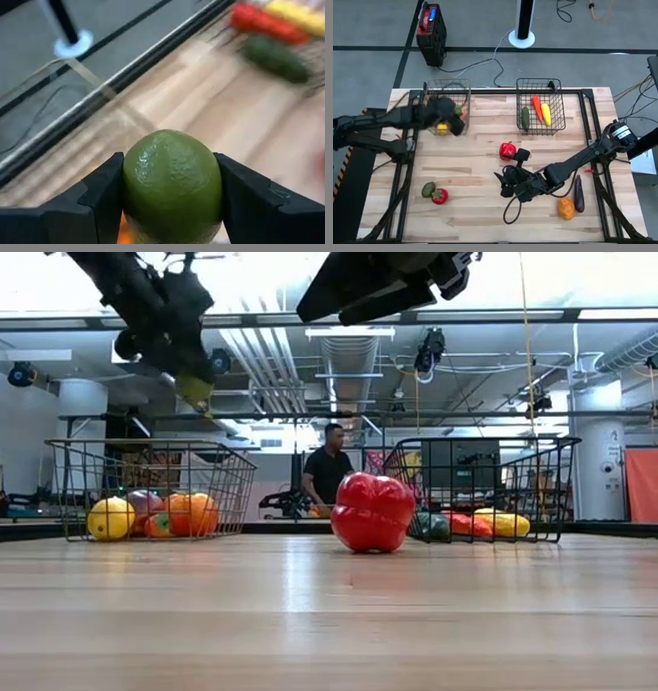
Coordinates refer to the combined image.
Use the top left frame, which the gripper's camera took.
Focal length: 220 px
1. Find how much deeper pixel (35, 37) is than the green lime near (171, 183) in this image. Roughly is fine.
Close to 66 inches.
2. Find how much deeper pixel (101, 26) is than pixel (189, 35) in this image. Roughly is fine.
Close to 57 inches.
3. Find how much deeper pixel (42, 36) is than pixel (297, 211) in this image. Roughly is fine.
Close to 67 inches.
